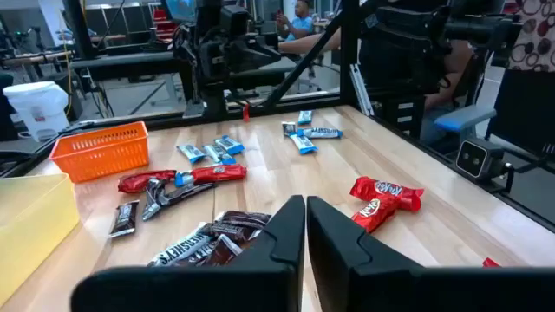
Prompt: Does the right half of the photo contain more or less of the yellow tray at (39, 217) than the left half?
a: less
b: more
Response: a

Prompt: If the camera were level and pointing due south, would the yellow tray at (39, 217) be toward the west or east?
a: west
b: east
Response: b

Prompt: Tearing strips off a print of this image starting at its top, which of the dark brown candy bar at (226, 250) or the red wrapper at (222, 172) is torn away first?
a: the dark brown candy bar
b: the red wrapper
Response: b

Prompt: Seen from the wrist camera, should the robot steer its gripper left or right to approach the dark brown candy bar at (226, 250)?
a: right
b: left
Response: b

